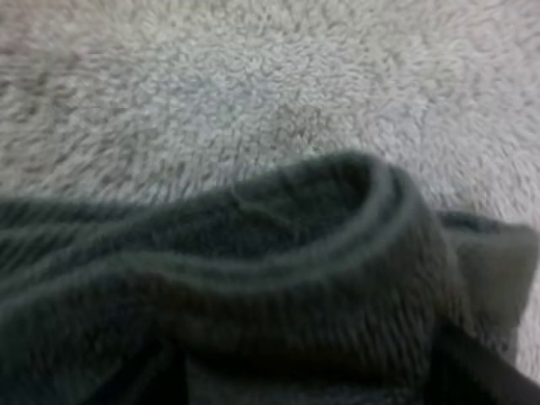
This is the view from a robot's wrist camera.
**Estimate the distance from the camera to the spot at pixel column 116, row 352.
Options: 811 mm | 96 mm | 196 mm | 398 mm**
96 mm

